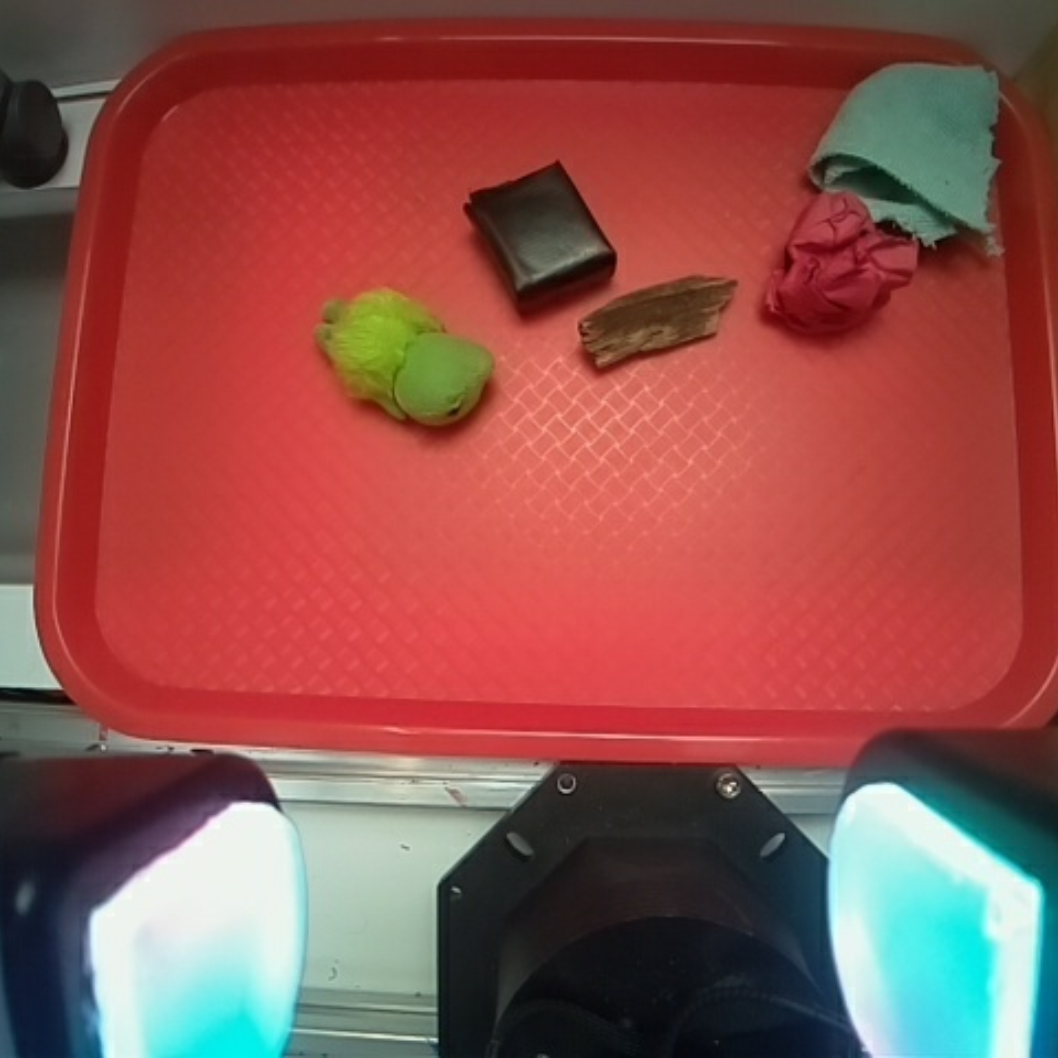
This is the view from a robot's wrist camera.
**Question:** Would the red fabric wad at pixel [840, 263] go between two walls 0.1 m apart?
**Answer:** Yes

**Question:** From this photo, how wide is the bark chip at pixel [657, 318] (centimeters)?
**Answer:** 2.5 cm

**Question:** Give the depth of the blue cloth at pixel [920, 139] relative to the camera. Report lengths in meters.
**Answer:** 0.292 m

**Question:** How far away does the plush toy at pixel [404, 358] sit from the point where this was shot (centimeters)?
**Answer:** 27.1 cm

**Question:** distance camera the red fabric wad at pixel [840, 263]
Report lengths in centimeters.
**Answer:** 27.0 cm

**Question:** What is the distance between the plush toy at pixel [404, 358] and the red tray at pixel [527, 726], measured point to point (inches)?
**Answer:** 5.7 in

